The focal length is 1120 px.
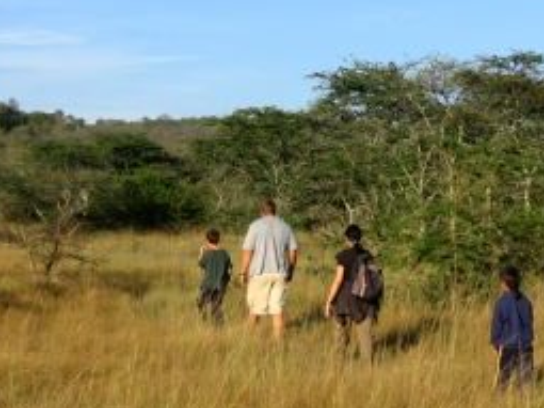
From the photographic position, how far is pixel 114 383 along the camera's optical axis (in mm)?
7464

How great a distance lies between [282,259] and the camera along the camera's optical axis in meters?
11.9

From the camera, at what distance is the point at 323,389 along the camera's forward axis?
6.59m

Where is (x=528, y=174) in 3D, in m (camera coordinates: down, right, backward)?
(-0.40, 3.46, -14.99)

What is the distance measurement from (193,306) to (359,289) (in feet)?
14.7

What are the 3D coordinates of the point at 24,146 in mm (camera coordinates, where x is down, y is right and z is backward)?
(-2592, -11048, -50243)

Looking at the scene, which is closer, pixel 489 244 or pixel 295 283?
pixel 489 244

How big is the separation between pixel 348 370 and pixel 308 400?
36.5 inches

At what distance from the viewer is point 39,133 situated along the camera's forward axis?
239ft

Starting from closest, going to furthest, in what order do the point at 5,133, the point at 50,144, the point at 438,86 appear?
the point at 438,86, the point at 50,144, the point at 5,133

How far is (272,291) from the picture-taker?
11748 mm

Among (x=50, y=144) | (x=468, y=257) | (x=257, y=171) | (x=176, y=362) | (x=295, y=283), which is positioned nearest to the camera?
(x=176, y=362)

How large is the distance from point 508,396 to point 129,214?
3292 cm

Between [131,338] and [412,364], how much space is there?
380cm

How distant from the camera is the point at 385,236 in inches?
591

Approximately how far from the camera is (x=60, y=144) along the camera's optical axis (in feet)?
154

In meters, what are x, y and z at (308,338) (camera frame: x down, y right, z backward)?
(1.33, 0.36, -11.18)

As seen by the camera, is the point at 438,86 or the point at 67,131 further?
the point at 67,131

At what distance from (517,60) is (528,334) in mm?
22639

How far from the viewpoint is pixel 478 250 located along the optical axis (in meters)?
14.1

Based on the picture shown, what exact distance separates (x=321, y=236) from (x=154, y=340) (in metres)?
10.4

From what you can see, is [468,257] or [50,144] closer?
[468,257]

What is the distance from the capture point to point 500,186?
14.9 meters
